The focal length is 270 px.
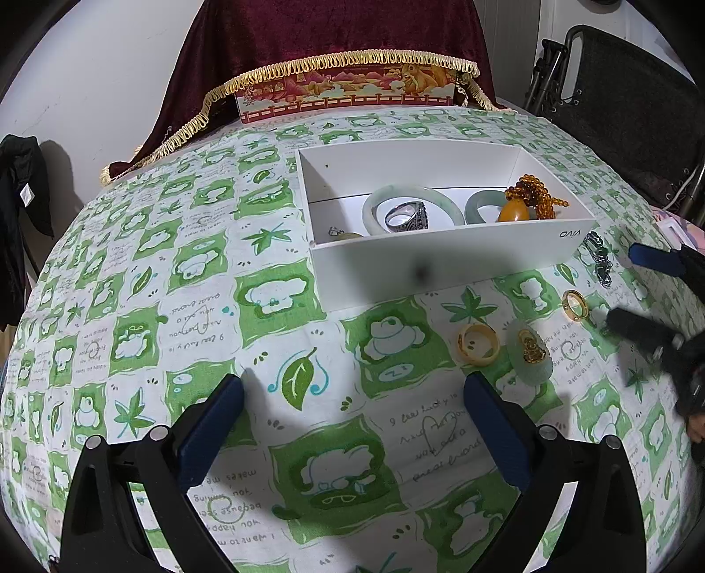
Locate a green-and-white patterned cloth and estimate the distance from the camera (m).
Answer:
(176, 309), 0.132 m

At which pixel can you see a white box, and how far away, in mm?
(441, 269), 127 mm

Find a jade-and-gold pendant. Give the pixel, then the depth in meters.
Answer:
(531,353), 0.117 meters

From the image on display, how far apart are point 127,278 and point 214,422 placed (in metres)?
0.15

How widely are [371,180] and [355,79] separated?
0.33m

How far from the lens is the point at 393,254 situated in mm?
111

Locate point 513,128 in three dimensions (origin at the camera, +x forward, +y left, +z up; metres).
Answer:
(0.328, -0.267, 0.288)

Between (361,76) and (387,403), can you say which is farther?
(361,76)

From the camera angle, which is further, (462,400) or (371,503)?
(462,400)

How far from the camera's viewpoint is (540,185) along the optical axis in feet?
0.44

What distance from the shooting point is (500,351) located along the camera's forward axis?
4.67 inches

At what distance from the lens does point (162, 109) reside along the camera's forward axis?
0.890 ft

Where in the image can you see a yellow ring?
[479,345]

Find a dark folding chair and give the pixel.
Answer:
(626, 97)

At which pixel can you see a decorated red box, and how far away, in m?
(348, 95), 0.369 m

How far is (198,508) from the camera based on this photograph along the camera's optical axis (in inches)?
2.90

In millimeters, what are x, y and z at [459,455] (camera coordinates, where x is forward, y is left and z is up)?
(91, -43, -63)

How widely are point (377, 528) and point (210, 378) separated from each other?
0.10 m

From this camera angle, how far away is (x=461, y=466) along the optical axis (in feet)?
0.29

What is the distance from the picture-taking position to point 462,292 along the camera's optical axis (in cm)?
14.1

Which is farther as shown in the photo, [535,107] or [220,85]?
[535,107]

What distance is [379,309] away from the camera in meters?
0.14

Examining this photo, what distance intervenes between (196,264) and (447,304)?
6.02 inches
